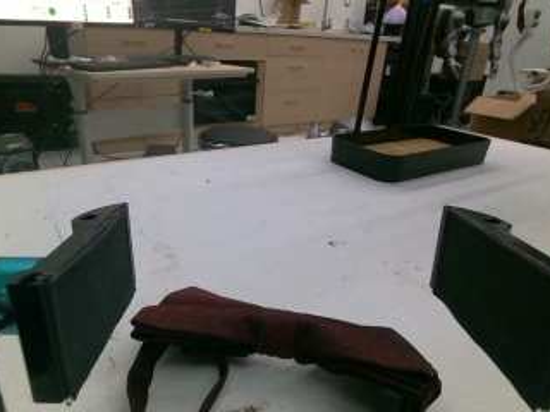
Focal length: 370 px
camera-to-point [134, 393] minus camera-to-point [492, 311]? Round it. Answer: 6 cm
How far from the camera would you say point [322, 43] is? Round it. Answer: 303 cm
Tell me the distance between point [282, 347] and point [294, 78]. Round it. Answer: 307 cm
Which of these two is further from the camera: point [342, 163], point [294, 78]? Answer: point [294, 78]
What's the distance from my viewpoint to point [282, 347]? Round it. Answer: 16 cm
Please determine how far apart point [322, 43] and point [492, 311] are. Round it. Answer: 325 cm
